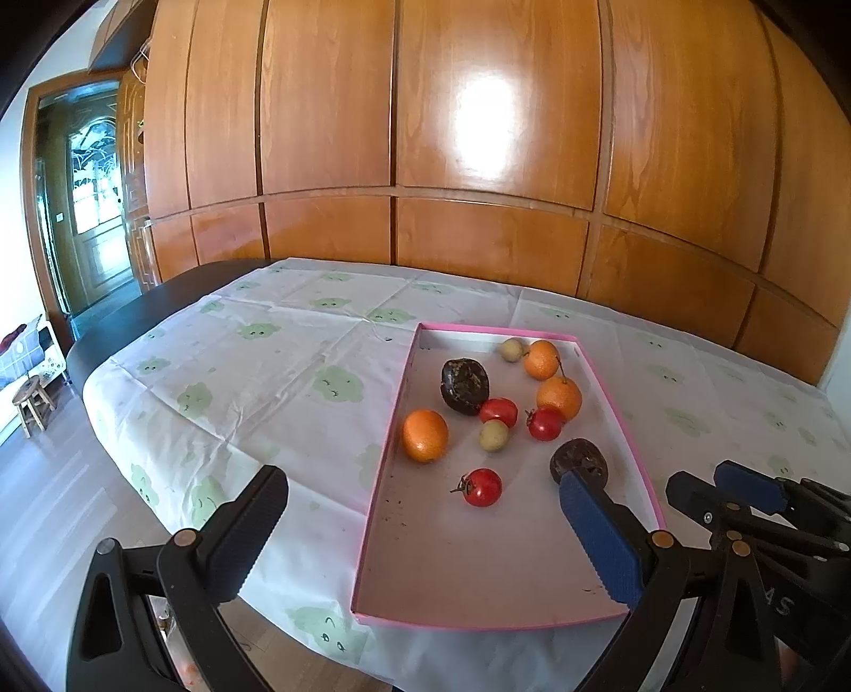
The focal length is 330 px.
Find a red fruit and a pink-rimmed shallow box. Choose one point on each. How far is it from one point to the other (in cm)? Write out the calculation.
Red fruit: pixel (500, 409), depth: about 25.2 cm
Pink-rimmed shallow box: pixel (447, 563), depth: about 17.1 cm
Gap across the image: about 9.6 cm
Depth gap = 25.2 - 17.1 = 8.1 cm
Straight-line distance = sqrt(gap across the image^2 + depth gap^2) = sqrt(9.6^2 + 8.1^2) = 12.6 cm
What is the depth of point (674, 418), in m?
0.283
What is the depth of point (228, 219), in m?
0.732
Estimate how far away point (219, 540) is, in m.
0.061
